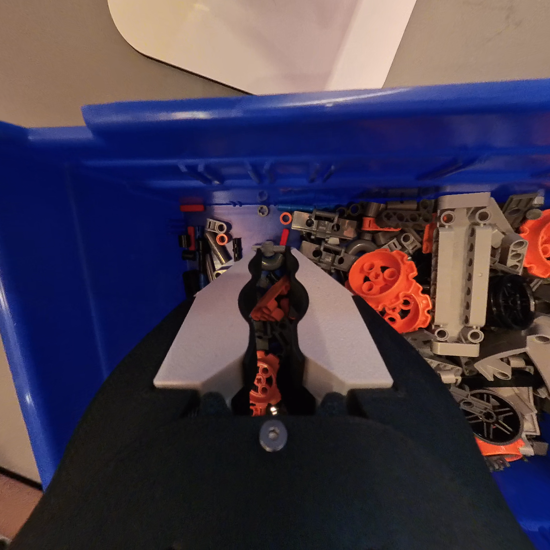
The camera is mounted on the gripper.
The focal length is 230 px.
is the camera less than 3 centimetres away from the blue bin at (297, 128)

no

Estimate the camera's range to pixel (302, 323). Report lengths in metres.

0.081 metres

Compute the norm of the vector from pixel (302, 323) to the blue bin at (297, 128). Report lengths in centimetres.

6.0 centimetres

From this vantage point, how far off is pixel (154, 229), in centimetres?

12.9 centimetres

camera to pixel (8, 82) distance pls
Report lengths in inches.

5.9 inches

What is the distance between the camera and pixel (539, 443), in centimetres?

16.7 centimetres

